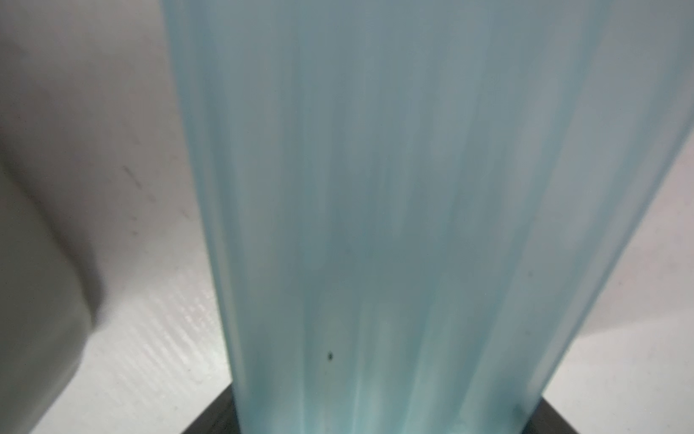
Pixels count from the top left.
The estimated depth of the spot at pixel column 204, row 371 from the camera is 4 inches.
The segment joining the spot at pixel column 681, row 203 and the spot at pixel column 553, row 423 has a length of 3 inches.
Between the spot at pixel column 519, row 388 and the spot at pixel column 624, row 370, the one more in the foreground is the spot at pixel column 519, row 388.
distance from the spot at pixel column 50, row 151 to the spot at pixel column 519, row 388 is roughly 5 inches
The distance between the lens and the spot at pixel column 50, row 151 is 3 inches.
